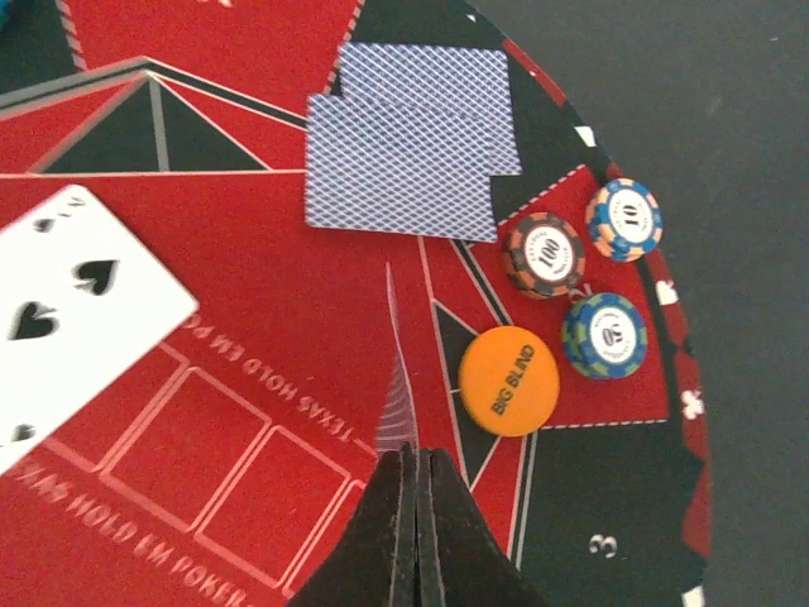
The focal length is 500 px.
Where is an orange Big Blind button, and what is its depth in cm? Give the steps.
Location: (510, 372)
Endpoints: (509, 326), (509, 435)
Span in pixels = 435 − 326 = 109 px
True span ≈ 4.7 cm
Depth = focal length × true span ÷ span in pixels = 500 × 4.7 ÷ 109 = 21.6 cm
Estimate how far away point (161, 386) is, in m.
0.174
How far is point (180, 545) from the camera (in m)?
0.168
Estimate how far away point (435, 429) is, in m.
0.206
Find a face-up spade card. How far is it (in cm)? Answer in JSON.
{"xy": [89, 300], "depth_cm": 16.9}
